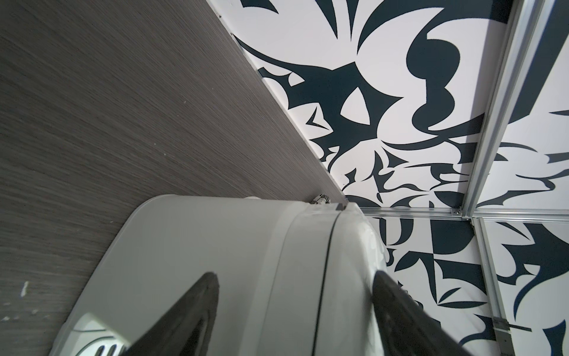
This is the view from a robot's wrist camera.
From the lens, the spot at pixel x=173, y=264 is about 0.139 metres away.
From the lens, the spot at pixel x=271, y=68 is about 0.423 metres away.
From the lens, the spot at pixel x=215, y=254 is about 0.125 metres away.
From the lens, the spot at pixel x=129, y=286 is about 0.148 metres away.
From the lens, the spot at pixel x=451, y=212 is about 0.785 metres away.
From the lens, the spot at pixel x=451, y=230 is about 0.779 metres away.
